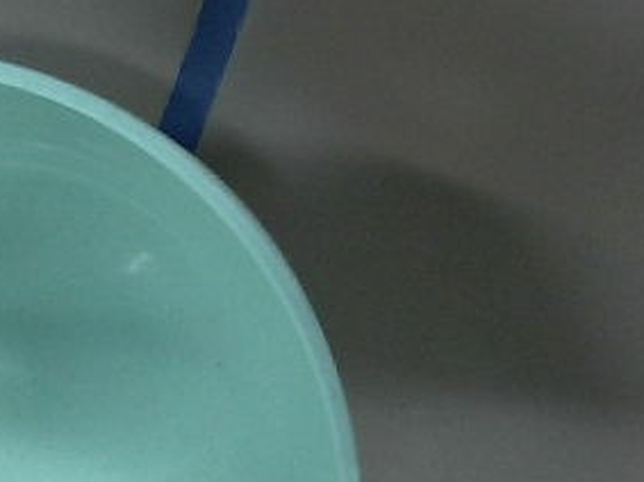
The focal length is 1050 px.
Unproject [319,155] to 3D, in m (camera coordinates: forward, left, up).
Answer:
(0.219, 0.000, 0.018)

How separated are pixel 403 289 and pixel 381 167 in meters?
0.026

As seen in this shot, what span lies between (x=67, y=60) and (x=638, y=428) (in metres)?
0.142

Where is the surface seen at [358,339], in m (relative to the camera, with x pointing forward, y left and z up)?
(0.225, -0.008, -0.021)

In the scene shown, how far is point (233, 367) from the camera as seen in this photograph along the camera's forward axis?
222 mm

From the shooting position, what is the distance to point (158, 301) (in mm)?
222

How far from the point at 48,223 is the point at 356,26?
7.6 centimetres

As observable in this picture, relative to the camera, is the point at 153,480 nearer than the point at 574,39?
No

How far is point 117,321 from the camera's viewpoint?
224mm

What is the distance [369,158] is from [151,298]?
5.5 cm

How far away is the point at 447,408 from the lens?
8.94 inches

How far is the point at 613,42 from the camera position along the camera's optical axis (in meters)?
0.209

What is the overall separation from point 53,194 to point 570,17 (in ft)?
0.367

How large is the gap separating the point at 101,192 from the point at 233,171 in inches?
1.09

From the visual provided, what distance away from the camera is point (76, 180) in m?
0.218

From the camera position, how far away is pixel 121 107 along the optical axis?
219mm

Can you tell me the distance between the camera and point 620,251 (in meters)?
0.217

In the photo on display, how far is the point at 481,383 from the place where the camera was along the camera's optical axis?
0.739 feet

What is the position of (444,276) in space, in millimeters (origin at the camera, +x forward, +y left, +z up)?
(221, -26, -7)
